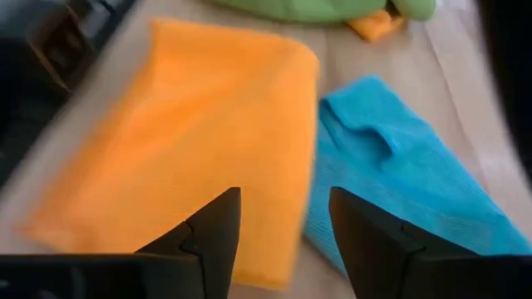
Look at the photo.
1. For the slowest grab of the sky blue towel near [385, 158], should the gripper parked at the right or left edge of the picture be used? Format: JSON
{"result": "left"}
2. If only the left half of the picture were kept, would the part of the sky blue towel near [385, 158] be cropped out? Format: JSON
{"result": "yes"}
